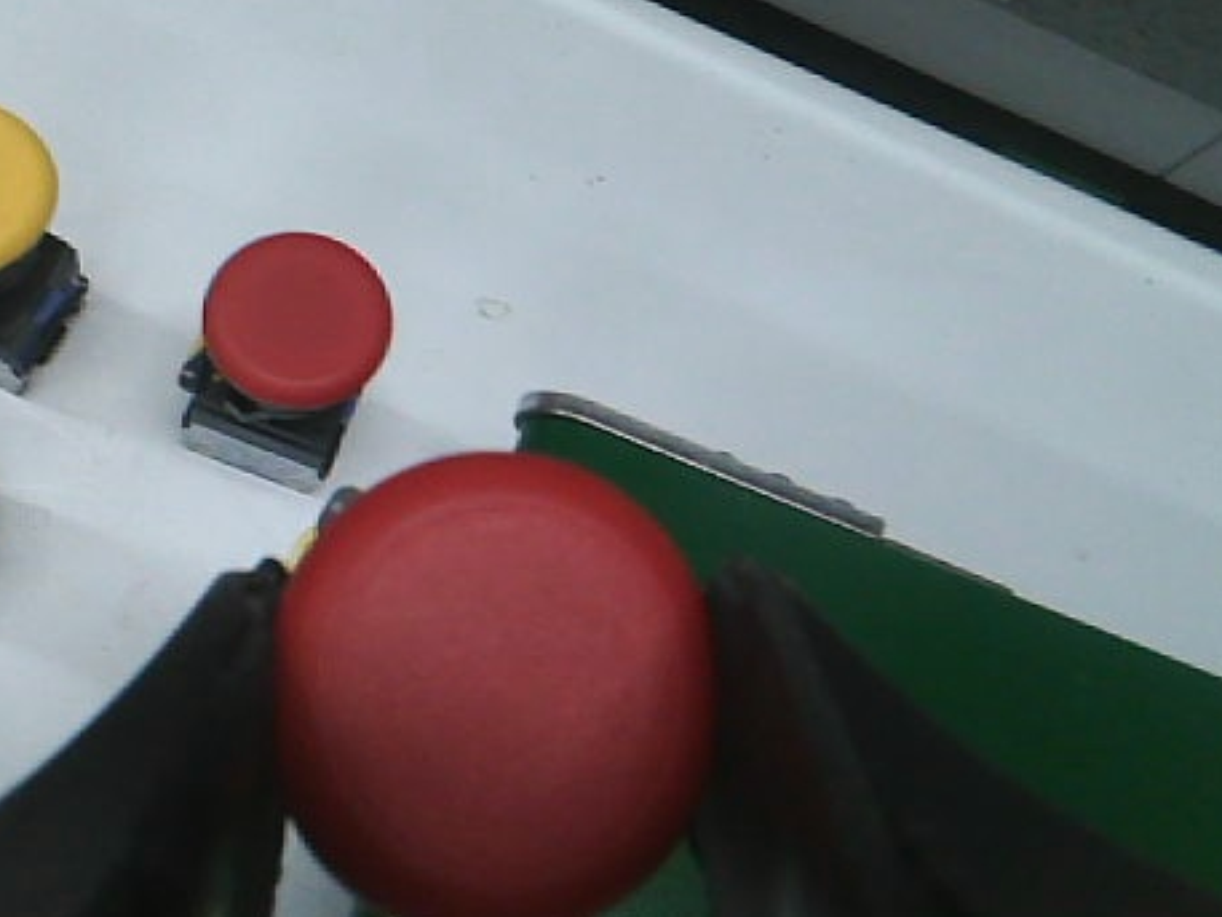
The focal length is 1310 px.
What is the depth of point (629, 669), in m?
0.11
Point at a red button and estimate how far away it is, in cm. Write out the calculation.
Position in the image: (496, 645)
Edge pixels: (279, 697), (712, 697)
Apparent span = 712 − 279 = 433 px
Actual span ≈ 3.7 cm
Distance from the camera = focal length × actual span / apparent span = 1310 × 3.7 / 433 = 11.2 cm
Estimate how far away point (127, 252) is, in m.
0.34
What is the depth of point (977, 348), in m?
0.39
